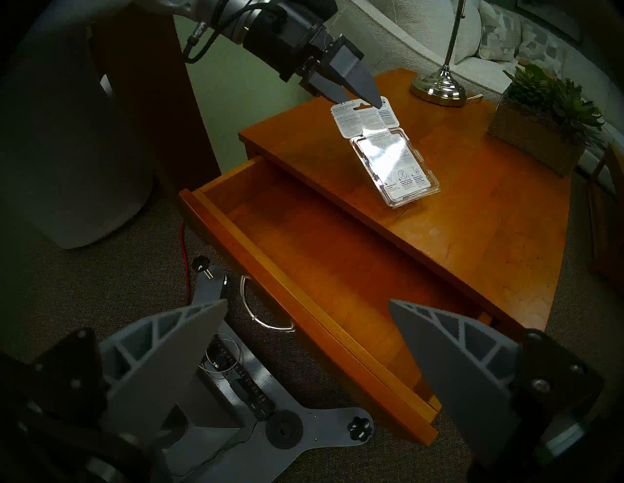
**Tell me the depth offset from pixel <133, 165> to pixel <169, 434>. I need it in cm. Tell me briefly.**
-55.5 centimeters, approximately.

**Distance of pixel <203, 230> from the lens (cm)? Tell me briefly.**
Somewhere near 36.7 centimeters.

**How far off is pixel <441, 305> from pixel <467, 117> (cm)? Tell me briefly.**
Best guess: 44.2 centimeters.

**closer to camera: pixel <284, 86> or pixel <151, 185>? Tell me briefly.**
Should be pixel <284, 86>.

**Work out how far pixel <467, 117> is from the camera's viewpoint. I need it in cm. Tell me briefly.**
About 48.9 centimeters.

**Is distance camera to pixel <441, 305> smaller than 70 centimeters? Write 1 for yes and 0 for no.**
1

